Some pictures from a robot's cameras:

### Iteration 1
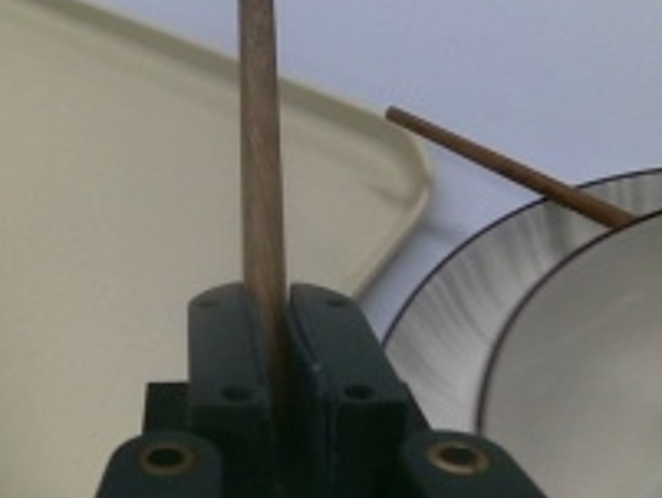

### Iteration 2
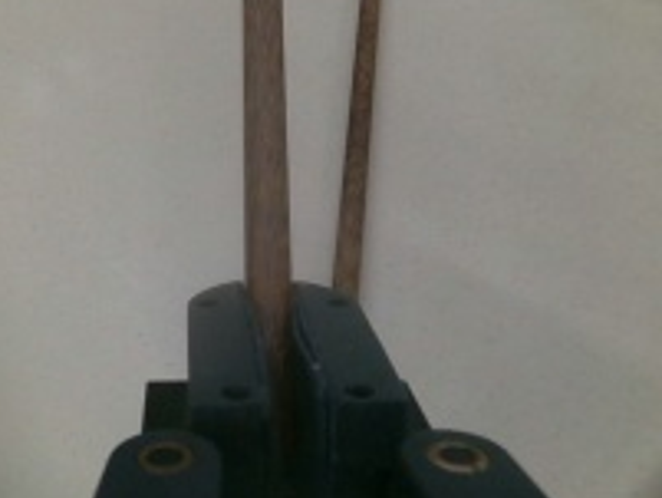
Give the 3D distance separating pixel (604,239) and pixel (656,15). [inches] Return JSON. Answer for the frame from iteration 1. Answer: {"value_in": 7.3}
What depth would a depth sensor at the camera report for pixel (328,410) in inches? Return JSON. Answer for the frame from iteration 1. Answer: {"value_in": 3.1}
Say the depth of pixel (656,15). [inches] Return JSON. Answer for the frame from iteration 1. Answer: {"value_in": 12.0}
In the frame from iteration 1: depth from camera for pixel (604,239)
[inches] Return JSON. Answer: {"value_in": 6.1}
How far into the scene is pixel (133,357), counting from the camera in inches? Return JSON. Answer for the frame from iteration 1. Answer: {"value_in": 9.0}
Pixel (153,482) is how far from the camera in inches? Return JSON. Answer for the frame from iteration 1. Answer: {"value_in": 2.5}
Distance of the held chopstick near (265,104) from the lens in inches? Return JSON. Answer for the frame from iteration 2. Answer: {"value_in": 4.8}
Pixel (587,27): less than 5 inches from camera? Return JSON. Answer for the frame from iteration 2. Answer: {"value": false}
